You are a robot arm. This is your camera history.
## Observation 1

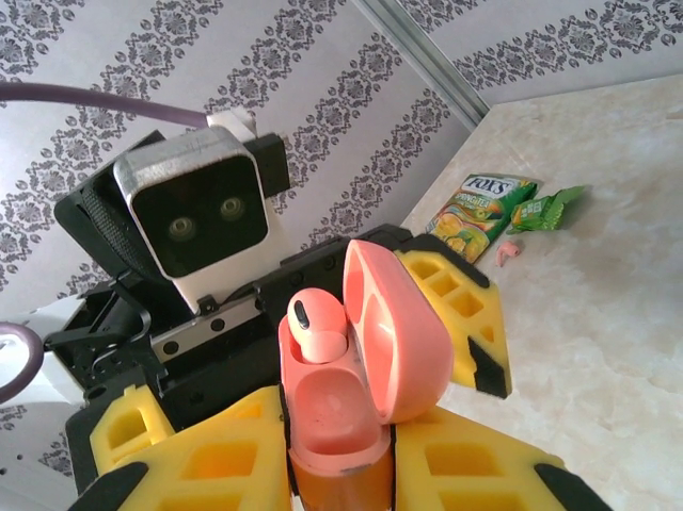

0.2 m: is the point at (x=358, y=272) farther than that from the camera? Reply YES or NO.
NO
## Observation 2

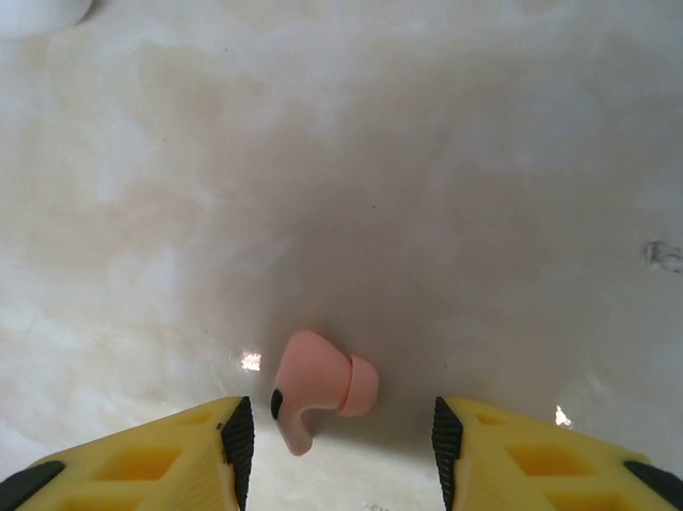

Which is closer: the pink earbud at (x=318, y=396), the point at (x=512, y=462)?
the point at (x=512, y=462)
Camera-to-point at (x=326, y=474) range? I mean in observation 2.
~0.105 m
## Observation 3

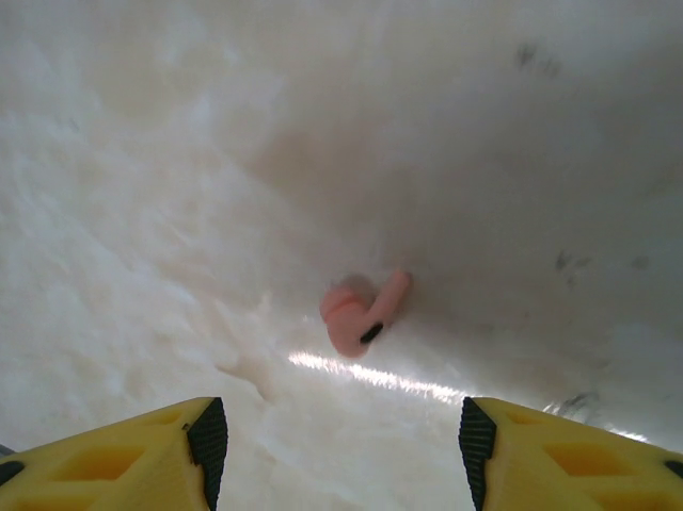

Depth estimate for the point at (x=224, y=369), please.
~0.162 m
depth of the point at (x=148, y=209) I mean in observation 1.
~0.128 m
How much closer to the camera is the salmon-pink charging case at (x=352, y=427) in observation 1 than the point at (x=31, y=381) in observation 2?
0.043 m
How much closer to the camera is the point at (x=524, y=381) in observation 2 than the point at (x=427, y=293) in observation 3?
0.038 m
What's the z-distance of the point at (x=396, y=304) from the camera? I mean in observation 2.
~0.093 m
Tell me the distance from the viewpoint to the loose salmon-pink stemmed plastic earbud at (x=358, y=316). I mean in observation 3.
~0.135 m
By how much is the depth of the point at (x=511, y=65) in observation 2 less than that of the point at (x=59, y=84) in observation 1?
0.520 m
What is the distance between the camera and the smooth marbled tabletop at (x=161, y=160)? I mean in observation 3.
~0.162 m
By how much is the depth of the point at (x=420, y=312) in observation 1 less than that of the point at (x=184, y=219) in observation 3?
0.082 m
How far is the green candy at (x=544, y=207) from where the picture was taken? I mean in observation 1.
~0.453 m
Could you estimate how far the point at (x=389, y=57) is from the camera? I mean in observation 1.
~0.724 m
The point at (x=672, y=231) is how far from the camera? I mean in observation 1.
~0.346 m
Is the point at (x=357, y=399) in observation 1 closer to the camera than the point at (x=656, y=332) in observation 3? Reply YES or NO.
YES
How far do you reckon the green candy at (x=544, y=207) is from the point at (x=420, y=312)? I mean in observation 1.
~0.433 m
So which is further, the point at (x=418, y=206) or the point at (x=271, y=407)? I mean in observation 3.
the point at (x=271, y=407)
